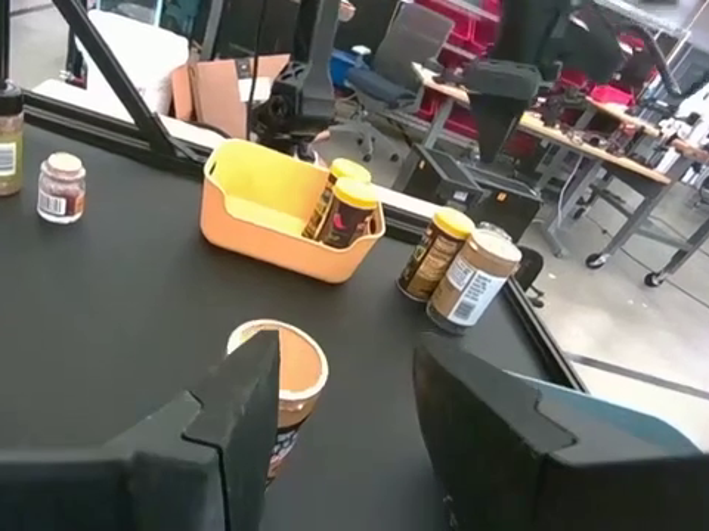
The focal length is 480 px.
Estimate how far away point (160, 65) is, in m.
2.019
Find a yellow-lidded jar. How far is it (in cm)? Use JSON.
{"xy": [451, 227], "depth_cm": 53.6}
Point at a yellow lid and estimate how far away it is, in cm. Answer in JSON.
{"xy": [355, 192], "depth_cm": 50.8}
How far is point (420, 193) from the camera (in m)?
2.374
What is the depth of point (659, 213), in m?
4.254
